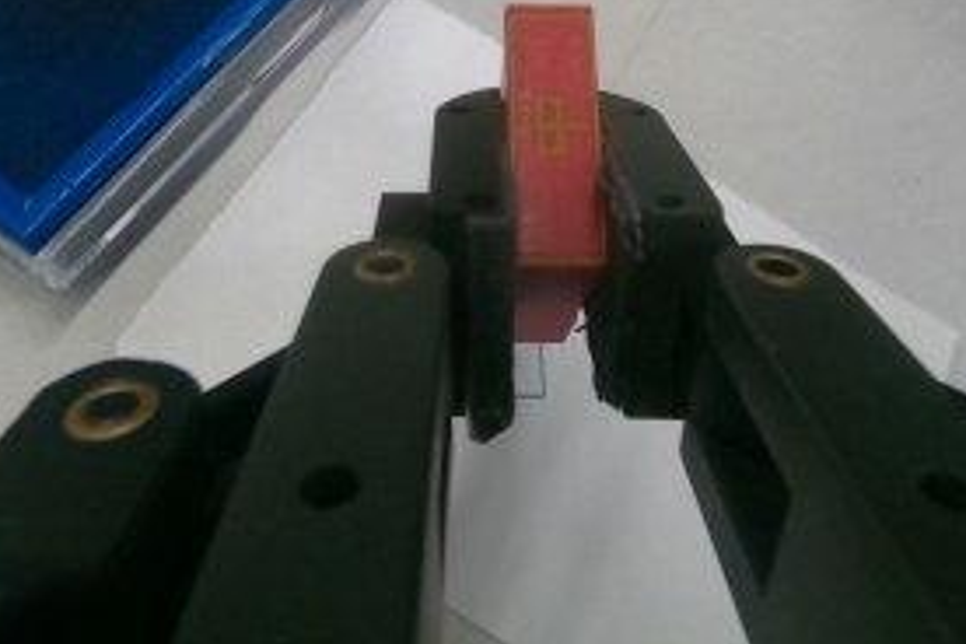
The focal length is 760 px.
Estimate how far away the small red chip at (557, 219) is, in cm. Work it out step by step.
Real size ≈ 4.6 cm
Edges: (548, 7), (562, 336)
Apparent size = √((562 - 548)² + (336 - 7)²) = 329 px
Distance = focal length · real size / apparent size = 760 · 4.6 / 329 = 10.6 cm
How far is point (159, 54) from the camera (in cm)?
14.6
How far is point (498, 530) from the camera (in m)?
0.134
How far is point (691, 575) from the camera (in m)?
0.136
